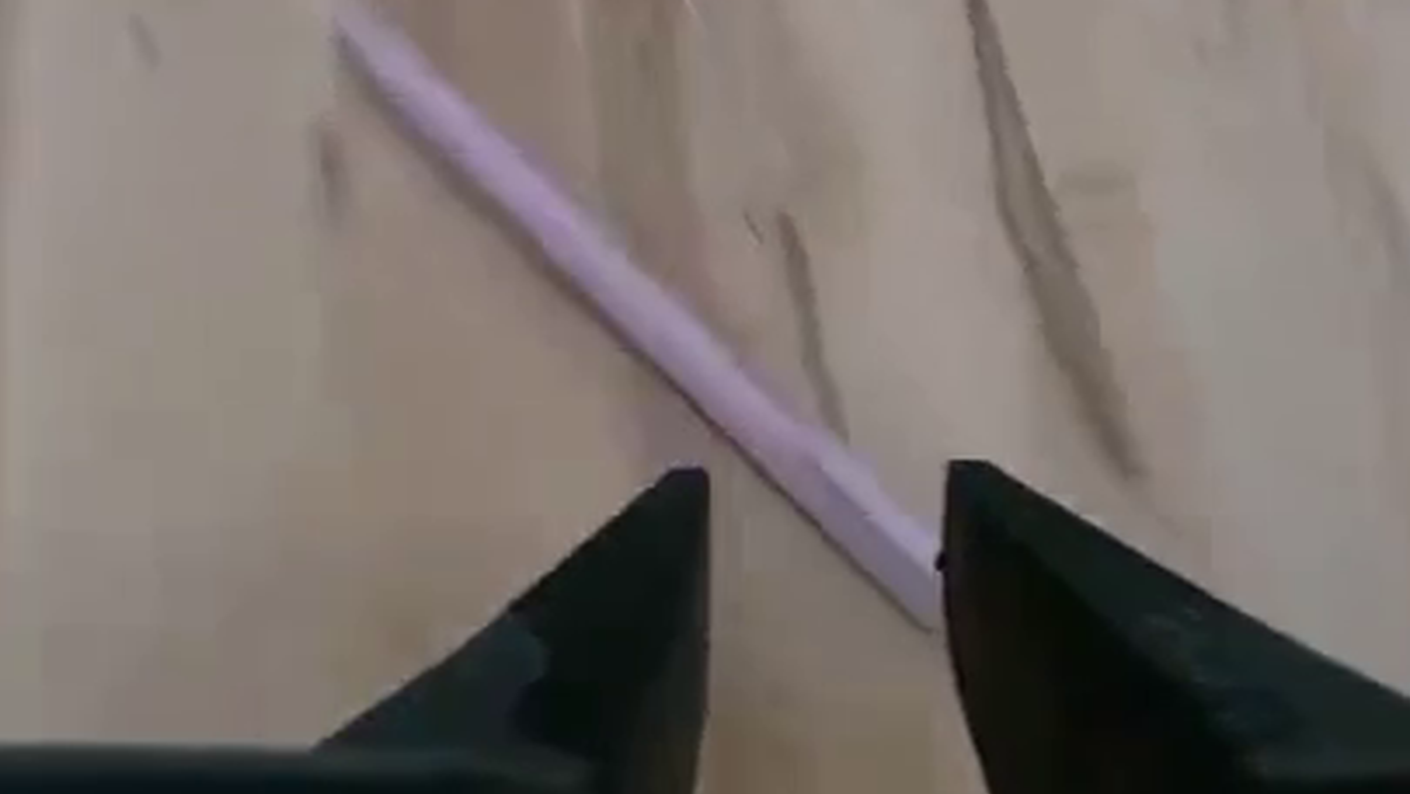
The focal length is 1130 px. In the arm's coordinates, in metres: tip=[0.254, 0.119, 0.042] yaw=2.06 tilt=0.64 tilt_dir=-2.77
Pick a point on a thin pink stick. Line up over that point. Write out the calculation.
Thin pink stick: pixel (799, 450)
Going straight down, the gripper lands at: (756, 549)
Offset right in the image: about 0.007 m
Offset up in the image: about 0.015 m
Image right, in the arm's axes = (cos(yaw), sin(yaw)) = (cos(2.06), sin(2.06)) = (-0.470, 0.883)
Image up, in the arm's axes = (-sin(yaw), cos(yaw)) = (-0.883, -0.470)
Move = offset right * image right + offset up * image up = 0.007 * (-0.470, 0.883) + 0.015 * (-0.883, -0.470) = (-0.017, -0.001) m
New position = tip + move = (0.254, 0.119) + (-0.017, -0.001) = (0.237, 0.118) m
Length of the move = sqrt((-0.017)^2 + (-0.001)^2) = 0.017 m
Already lined up (within 0.02 m)? 0.017 < 0.02, so yes
